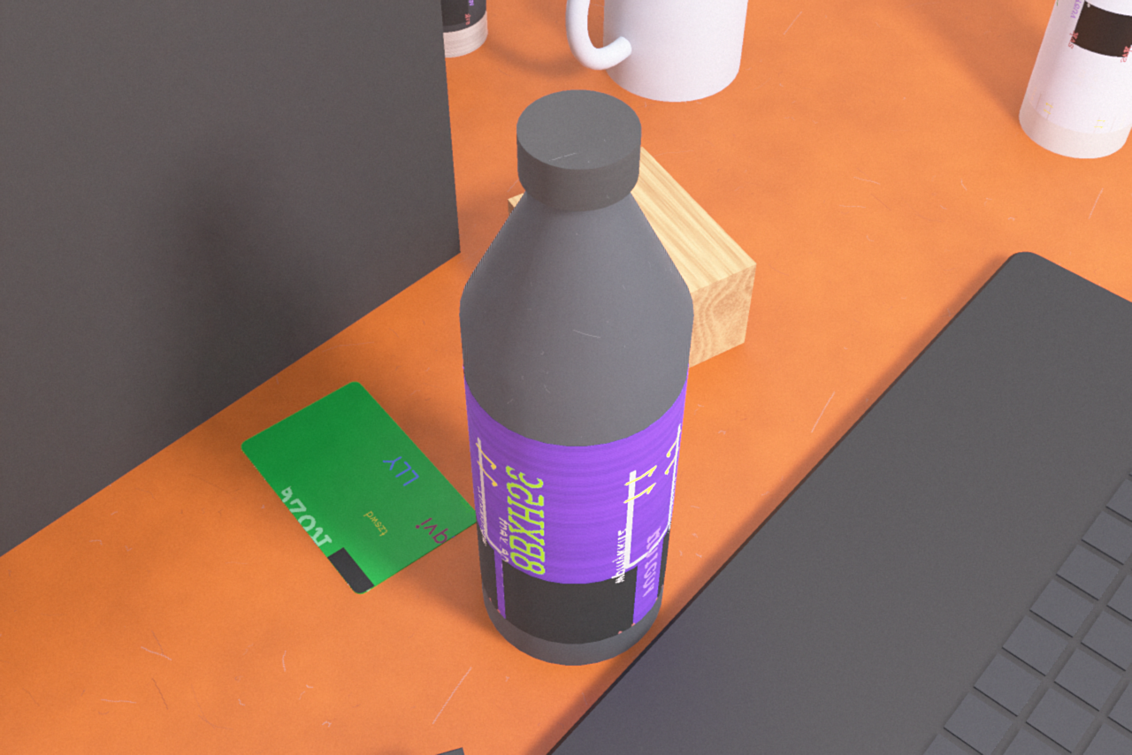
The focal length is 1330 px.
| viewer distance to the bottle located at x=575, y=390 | 0.34 metres |
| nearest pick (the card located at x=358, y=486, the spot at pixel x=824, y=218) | The card located at x=358, y=486 |
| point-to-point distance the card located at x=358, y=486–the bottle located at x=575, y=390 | 0.18 metres |
